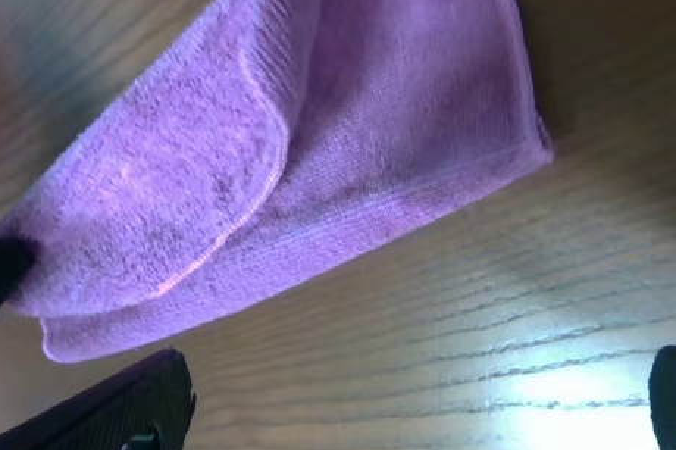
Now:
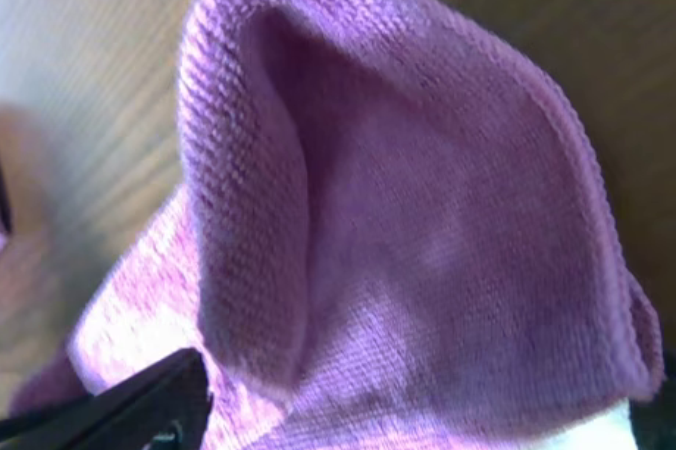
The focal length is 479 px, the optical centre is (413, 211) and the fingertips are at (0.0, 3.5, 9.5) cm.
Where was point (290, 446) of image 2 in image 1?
[280, 232]
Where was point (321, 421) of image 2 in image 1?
[305, 212]
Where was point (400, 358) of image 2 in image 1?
[371, 159]
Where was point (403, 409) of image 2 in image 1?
[376, 187]
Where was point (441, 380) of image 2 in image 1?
[405, 165]
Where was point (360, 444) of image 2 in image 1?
[342, 215]
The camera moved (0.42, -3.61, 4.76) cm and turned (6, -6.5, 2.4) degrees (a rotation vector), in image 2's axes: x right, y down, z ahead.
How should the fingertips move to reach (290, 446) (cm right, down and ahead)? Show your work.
Same point in image 1: (280, 232)
Lens distortion: small
With the camera's turn undone = (280, 232) rotated by (-6, 6.5, -2.4) degrees = (338, 286)
Disparity in y = 286 - 446 = -160 px
Pixels from centre = 286 - 211 = 75 px
Depth = (focal length × move down - pixels from centre × move ahead) / disparity = (479 × (-3.61) - 75 × 4.76) / (-160) = (-1729.19 - 357) / (-160) = -2086.19 / (-160) = 13.0 cm
Right of the camera = (x - centre x) × depth / focal length = (290 - 413) × 13.0 / 479 = -3.3 cm
Down from the camera = (y - centre y) × depth / focal length = (446 - 211) × 13.0 / 479 = 6.4 cm
From the fingertips = (right, down, depth) - fingertips = (-3.3, 6.4, 13.0) - (0.0, 3.5, 9.5) = (-3.3, 2.9, 3.5) cm
Would closing now pinch that exact spot? no
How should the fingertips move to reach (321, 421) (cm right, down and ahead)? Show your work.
Same point in image 1: (305, 212)
Lens distortion: small
With the camera's turn undone = (305, 212) rotated by (-6, 6.5, -2.4) degrees = (362, 265)
Disparity in y = 265 - 421 = -156 px
Pixels from centre = 265 - 211 = 54 px
Depth = (focal length × move down - pixels from centre × move ahead) / disparity = (479 × (-3.61) - 54 × 4.76) / (-156) = (-1729.19 - 257.04) / (-156) = -1986.23 / (-156) = 12.7 cm
Right of the camera = (x - centre x) × depth / focal length = (321 - 413) × 12.7 / 479 = -2.4 cm
Down from the camera = (y - centre y) × depth / focal length = (421 - 211) × 12.7 / 479 = 5.6 cm
From the fingertips = (right, down, depth) - fingertips = (-2.4, 5.6, 12.7) - (0.0, 3.5, 9.5) = (-2.4, 2.1, 3.2) cm
Would closing now pinch that exact spot? no
